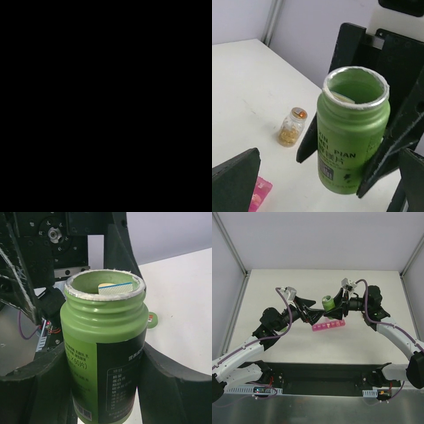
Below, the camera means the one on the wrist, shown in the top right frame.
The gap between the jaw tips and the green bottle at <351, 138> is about 0.018 metres.
